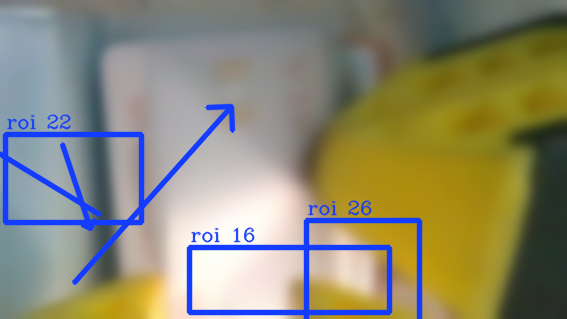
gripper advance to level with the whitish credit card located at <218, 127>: 2.8 centimetres.
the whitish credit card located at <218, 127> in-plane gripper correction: 0.2 centimetres to the left; 1.6 centimetres up.
